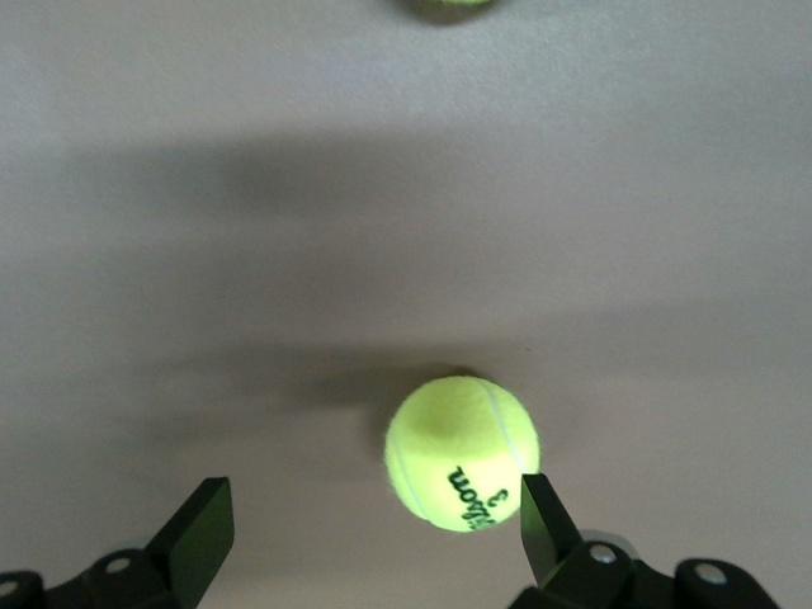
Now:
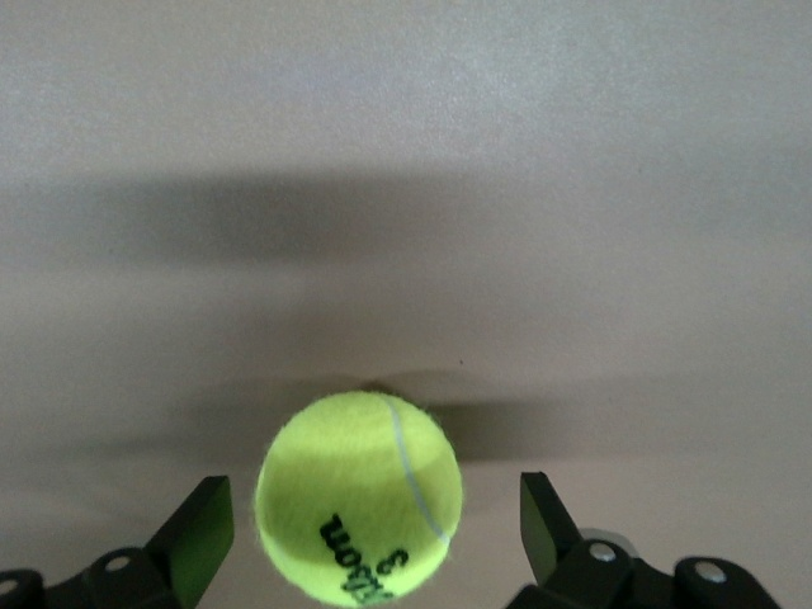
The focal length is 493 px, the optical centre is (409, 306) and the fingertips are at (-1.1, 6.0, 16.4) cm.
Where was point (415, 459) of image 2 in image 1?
[509, 425]
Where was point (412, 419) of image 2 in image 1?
[501, 396]
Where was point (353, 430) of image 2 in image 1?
[463, 407]
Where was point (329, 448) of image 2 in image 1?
[448, 420]
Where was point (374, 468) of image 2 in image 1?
[482, 433]
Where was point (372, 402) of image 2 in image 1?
[471, 385]
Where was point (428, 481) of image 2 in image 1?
[518, 440]
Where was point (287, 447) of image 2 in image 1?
[414, 419]
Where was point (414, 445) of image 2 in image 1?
[507, 415]
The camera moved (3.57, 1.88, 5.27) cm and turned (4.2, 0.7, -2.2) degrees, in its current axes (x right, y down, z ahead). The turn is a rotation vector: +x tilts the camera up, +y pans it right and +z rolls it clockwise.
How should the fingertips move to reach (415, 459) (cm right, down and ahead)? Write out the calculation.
Same point in image 1: (509, 425)
Lens distortion: small
Corrected for the turn = (509, 425) rotated by (-4.2, -0.7, 2.2) degrees = (499, 467)
Disparity in x = 499 − 415 = 84 px
Pixels from centre = 499 − 409 = 90 px
Depth = (focal length × move right − pixels from centre × move ahead) / disparity = (493 × 3.57 − 90 × 5.27) / 84 = (1760.01 − 474.3) / 84 = 1285.71 / 84 = 15.3 cm
Right of the camera = (x − centre x) × depth / focal length = (415 − 409) × 15.3 / 493 = 0.2 cm
Down from the camera = (y − centre y) × depth / focal length = (459 − 306) × 15.3 / 493 = 4.7 cm
From the fingertips = (right, down, depth) − fingertips = (0.2, 4.7, 15.3) − (-1.1, 6.0, 16.4) = (1.3, -1.3, -1.1) cm
Between the fingers? maybe
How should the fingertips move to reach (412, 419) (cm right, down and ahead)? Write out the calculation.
Same point in image 1: (501, 396)
Lens distortion: small
Corrected for the turn = (501, 396) rotated by (-4.2, -0.7, 2.2) degrees = (492, 437)
Disparity in x = 492 − 412 = 80 px
Pixels from centre = 492 − 409 = 83 px
Depth = (focal length × move right − pixels from centre × move ahead) / disparity = (493 × 3.57 − 83 × 5.27) / 80 = (1760.01 − 437.41) / 80 = 1322.6 / 80 = 16.5 cm
Right of the camera = (x − centre x) × depth / focal length = (412 − 409) × 16.5 / 493 = 0.1 cm
Down from the camera = (y − centre y) × depth / focal length = (419 − 306) × 16.5 / 493 = 3.8 cm
From the fingertips = (right, down, depth) − fingertips = (0.1, 3.8, 16.5) − (-1.1, 6.0, 16.4) = (1.2, -2.2, 0.1) cm
Between the fingers? no
